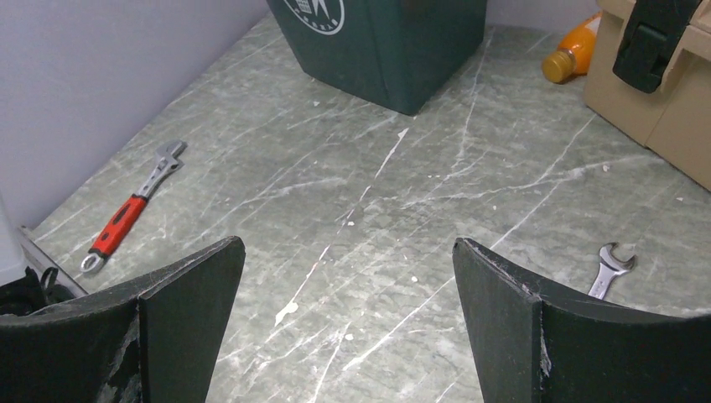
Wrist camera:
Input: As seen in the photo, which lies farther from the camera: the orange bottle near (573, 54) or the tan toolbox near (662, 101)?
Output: orange bottle
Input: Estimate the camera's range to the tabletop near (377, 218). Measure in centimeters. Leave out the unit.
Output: 46.6
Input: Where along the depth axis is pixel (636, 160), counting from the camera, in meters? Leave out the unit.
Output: 0.428
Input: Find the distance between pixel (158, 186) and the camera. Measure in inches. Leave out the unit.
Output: 23.7
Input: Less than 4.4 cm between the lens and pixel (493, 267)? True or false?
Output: False.
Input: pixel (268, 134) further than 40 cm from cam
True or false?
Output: True.
